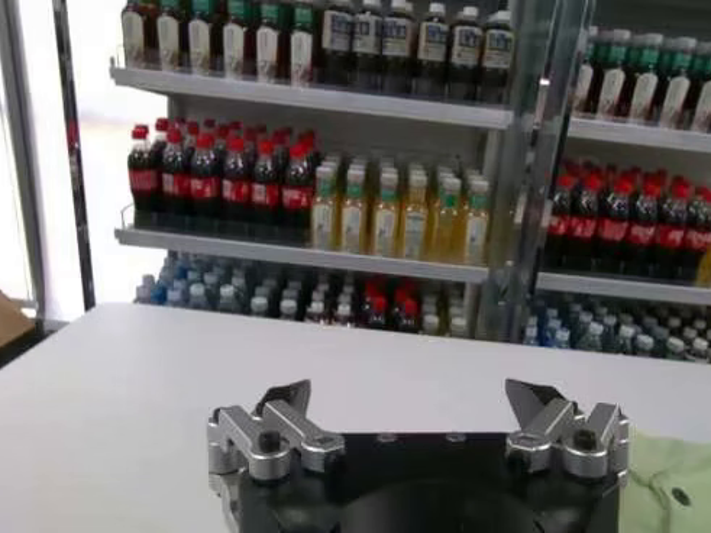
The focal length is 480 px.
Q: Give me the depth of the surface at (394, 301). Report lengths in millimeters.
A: 1226mm
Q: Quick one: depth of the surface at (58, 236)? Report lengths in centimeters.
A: 190.0cm
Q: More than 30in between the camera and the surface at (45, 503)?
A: no
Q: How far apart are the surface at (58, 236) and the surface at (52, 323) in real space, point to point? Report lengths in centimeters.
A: 37.2cm
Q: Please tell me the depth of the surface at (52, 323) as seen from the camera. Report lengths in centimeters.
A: 200.4cm
